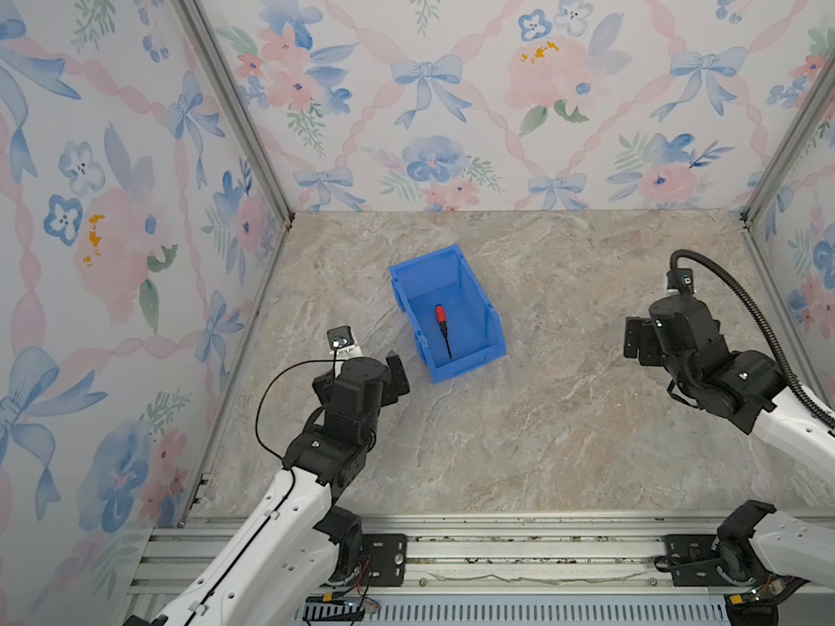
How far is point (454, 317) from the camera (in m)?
1.038
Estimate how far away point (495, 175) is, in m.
1.179
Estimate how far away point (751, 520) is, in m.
0.659
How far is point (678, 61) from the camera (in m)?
0.957
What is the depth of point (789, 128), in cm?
105.8
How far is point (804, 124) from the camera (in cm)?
101.9
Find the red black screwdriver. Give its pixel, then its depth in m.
(441, 314), 1.023 m
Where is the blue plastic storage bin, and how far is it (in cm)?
(444, 276), 105.1 cm
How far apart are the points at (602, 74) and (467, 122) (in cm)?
29.7
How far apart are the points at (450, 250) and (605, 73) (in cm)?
47.4
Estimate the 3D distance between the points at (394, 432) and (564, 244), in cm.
57.1
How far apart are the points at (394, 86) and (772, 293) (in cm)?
94.4
